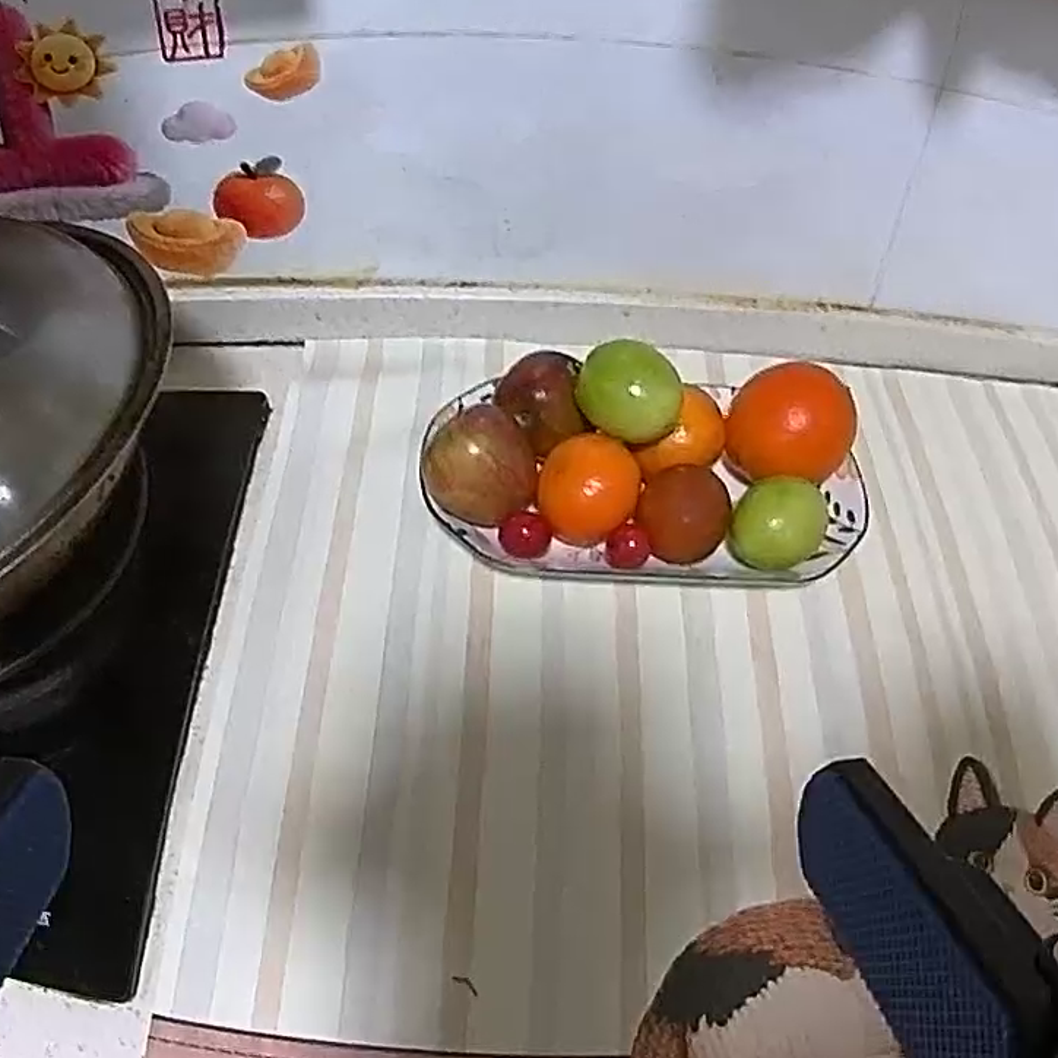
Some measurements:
To reach the small orange located at (588, 484), which way would the big orange located at (791, 418) need to slide across the image, right or left?
Answer: left
In the wrist camera's frame, what's the left/right, up/down and forward/back translation from the big orange located at (791, 418) to the green fruit located at (629, 392)? A rough figure will do.
Answer: left 10 centimeters / up 1 centimeter / back 2 centimeters
From what you can see, is the small orange located at (588, 484) too wide to fit between fingers opened to 9 centimeters?
Answer: no
Would the gripper, opening to 3 centimeters, be wide enough for the green fruit located at (629, 392)?
Answer: no
